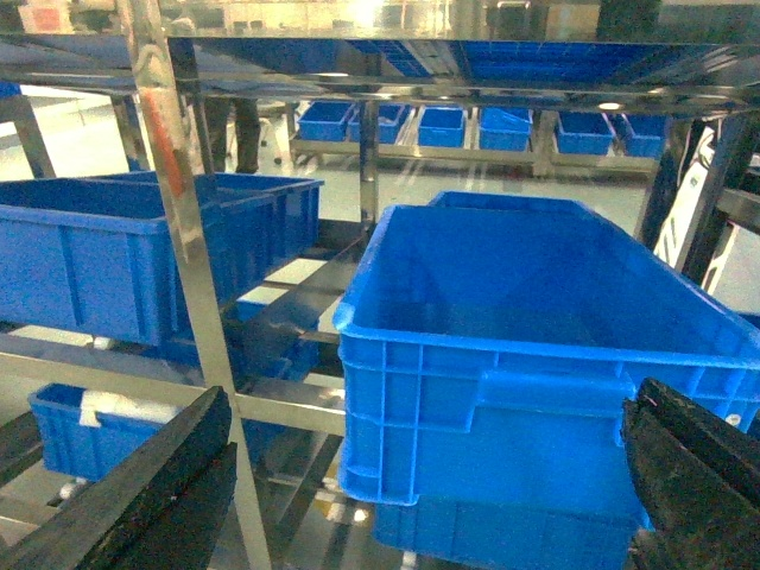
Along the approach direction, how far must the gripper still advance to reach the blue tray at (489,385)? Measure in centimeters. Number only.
18.5
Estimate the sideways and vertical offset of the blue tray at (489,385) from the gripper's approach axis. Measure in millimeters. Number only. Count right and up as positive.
[62, -156]
